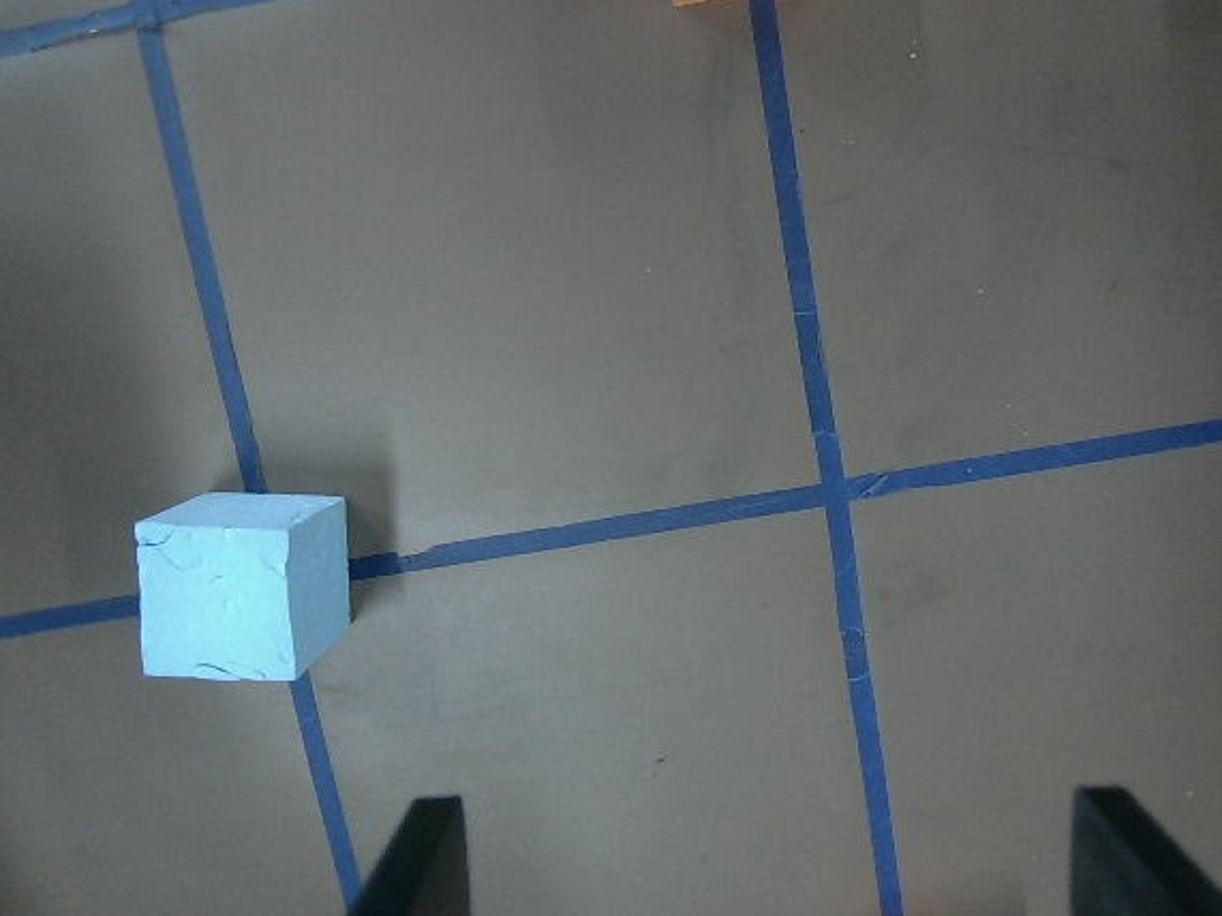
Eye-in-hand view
In reality, the block at (240, 572) is 0.078 m wide.
